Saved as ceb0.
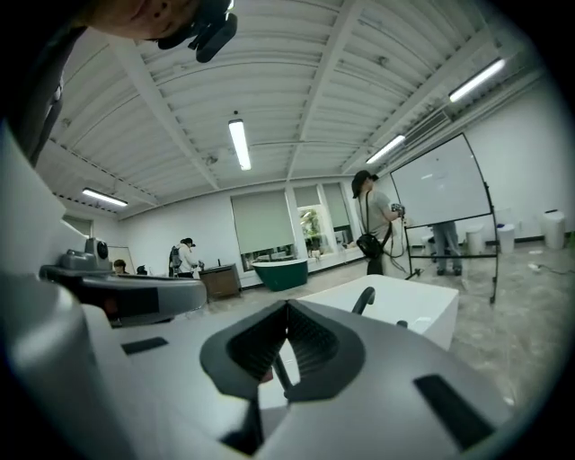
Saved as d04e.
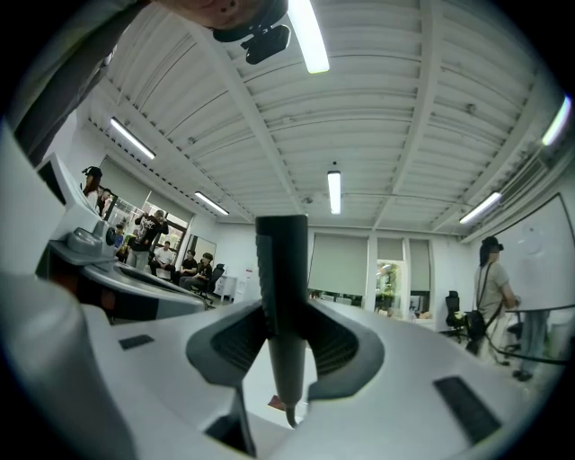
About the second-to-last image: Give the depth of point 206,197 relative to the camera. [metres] 3.37 meters
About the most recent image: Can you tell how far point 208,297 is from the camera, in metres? 3.13 meters
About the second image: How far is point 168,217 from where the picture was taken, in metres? 3.74 meters
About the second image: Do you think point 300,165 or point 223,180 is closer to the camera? Point 300,165
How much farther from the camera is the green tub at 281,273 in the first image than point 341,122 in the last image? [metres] 1.42 meters
